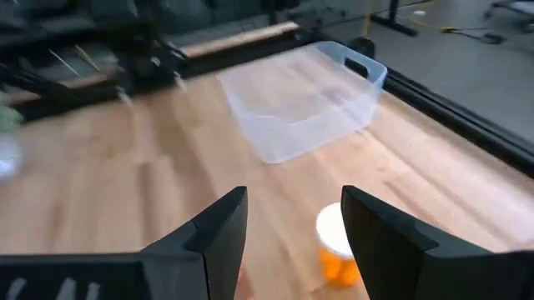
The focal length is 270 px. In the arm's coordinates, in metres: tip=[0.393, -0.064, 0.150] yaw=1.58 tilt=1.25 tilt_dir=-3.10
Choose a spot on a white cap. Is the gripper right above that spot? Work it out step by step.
White cap: pixel (329, 225)
Where the gripper would land: below the image
Offset right in the image: about 0.020 m
Offset up in the image: about 0.047 m
Image right, in the arm's axes = (cos(yaw), sin(yaw)) = (cos(1.58), sin(1.58)) = (-0.009, 1.000)
Image up, in the arm's axes = (-sin(yaw), cos(yaw)) = (-1.000, -0.009)
Move = offset right * image right + offset up * image up = 0.020 * (-0.009, 1.000) + 0.047 * (-1.000, -0.009) = (-0.047, 0.020) m
New position = tip + move = (0.393, -0.064) + (-0.047, 0.020) = (0.346, -0.044) m
Distance to move = sqrt((-0.047)^2 + 0.020^2) = 0.051 m
Lined up (within 0.02 m)? 0.051 >= 0.02, so no
